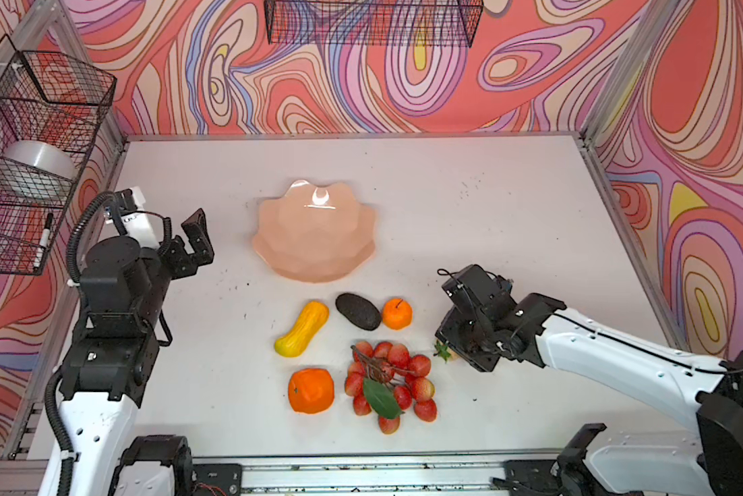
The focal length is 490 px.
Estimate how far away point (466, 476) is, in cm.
76.4
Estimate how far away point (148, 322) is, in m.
0.573
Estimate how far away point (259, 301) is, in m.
0.954
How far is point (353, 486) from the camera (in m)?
0.762
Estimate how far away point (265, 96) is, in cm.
119.1
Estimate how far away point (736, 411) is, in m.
0.425
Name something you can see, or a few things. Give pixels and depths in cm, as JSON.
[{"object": "silver tape roll", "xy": [44, 153], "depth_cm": 76.1}, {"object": "red fake grape bunch", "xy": [385, 379], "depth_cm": 82.2}]
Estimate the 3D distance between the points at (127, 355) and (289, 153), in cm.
79.2
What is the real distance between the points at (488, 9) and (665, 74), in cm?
39.8
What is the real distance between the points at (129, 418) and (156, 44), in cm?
81.4
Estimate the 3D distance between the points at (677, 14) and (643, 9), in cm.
6.7
